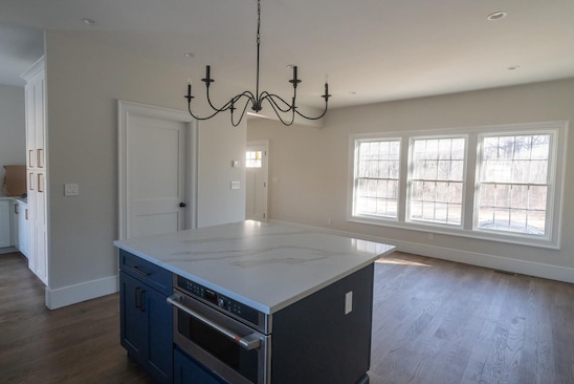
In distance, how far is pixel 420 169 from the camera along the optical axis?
535cm

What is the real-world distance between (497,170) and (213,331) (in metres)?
4.84

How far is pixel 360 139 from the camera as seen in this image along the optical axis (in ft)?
19.6

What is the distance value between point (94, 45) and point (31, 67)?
0.90m

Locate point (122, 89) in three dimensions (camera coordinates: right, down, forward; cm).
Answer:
(-185, -114, 337)

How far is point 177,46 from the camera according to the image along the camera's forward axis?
3192 mm

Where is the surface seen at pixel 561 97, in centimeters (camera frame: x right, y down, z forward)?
(367, -127, 408)

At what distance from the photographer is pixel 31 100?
3.60 metres

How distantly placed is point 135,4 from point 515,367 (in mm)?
4052

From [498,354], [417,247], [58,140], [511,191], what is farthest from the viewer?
[417,247]

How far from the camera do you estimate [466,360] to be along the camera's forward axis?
7.94 ft

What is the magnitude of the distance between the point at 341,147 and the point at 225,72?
3016 mm

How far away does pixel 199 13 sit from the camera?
2481 millimetres

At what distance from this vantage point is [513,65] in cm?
354

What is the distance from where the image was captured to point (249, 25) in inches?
105

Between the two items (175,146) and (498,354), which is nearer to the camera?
(498,354)

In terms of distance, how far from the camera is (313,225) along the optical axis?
676 cm

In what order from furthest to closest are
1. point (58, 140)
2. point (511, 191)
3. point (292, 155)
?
point (292, 155) > point (511, 191) > point (58, 140)

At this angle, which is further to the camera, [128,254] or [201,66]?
[201,66]

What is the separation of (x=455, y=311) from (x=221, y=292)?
292cm

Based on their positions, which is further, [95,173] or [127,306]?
[95,173]

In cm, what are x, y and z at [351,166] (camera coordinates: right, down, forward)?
(129, -52, 612)

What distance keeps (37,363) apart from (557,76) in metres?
6.18
